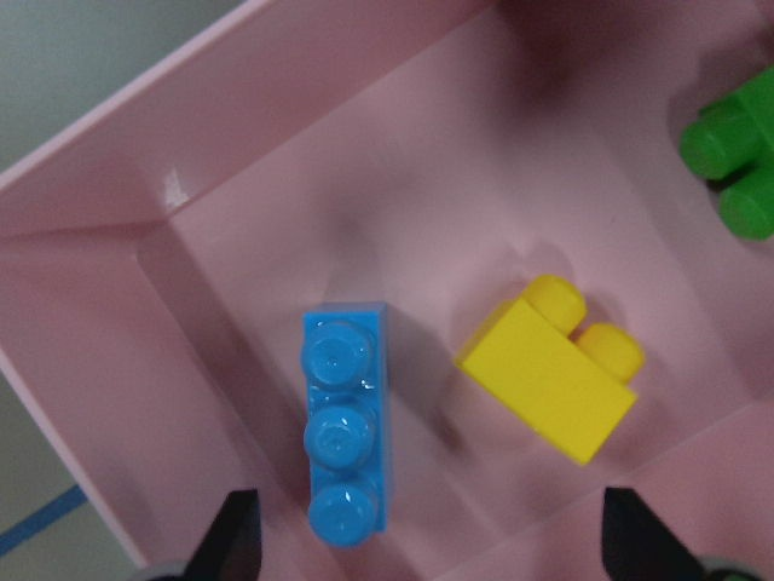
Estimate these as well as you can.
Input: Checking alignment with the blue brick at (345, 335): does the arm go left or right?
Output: Left
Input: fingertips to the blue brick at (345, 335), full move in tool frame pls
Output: 1.2 in left, then 1.3 in up, then 2.5 in forward
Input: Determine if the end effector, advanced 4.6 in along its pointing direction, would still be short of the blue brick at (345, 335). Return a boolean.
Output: False
